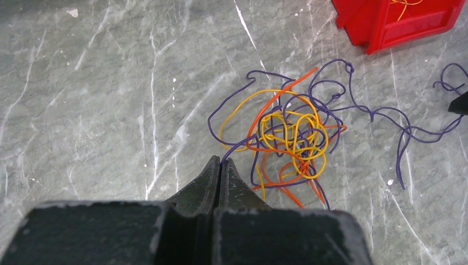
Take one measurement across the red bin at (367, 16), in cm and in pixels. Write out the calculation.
True size ≈ 13.1 cm
Opposite edges: (338, 27), (452, 27)
Size in the image = 452 − 338 = 114 px
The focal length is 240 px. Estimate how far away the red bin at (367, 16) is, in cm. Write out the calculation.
Distance from the camera = focal length × true size / size in the image = 240 × 13.1 / 114 = 27.6 cm
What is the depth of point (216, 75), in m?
0.266
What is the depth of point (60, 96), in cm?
24.0
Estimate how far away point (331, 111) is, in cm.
27.2
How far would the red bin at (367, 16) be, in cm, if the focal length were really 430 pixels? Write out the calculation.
Distance from the camera = focal length × true size / size in the image = 430 × 13.1 / 114 = 49.4 cm
